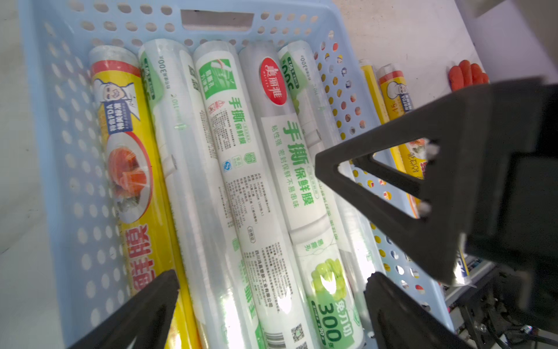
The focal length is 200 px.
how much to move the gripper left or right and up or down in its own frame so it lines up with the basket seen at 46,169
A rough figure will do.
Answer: 125 mm left, 41 mm up
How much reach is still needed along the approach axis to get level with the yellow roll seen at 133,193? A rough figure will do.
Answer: ~67 mm
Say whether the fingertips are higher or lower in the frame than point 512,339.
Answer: higher
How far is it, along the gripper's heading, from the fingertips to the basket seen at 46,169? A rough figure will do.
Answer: ~33 mm
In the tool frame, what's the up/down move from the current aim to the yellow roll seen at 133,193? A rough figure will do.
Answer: 5 mm up
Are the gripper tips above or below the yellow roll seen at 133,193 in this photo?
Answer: below
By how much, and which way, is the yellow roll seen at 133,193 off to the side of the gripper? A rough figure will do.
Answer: 111 mm left
